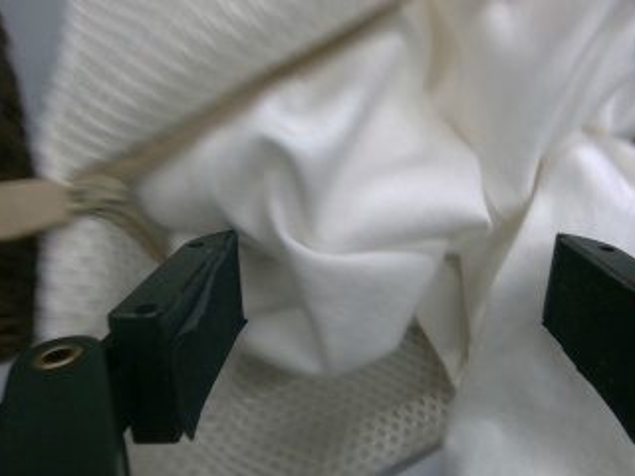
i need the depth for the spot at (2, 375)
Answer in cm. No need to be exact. That's 13 centimeters.
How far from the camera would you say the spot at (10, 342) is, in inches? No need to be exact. It's 5 inches away.
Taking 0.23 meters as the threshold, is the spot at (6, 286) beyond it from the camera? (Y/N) N
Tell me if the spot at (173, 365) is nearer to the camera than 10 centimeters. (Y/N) Y
